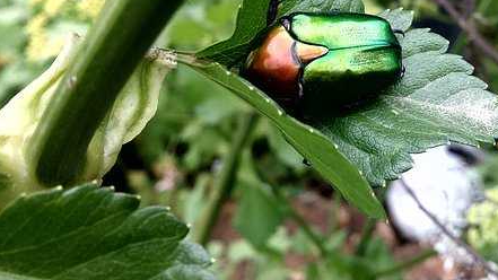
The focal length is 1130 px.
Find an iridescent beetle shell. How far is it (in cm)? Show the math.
Pixel: (324, 60)
Edges: (242, 69), (401, 52)
Size in pixels = sqrt((401 - 242)**2 + (69 - 52)**2) = 160 px
Real size ~ 2.3 cm
Distance = focal length * real size / size in pixels = 1130 * 2.3 / 160 = 16.2 cm
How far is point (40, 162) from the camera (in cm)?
12.5
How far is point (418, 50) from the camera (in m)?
0.154
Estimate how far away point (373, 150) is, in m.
0.145
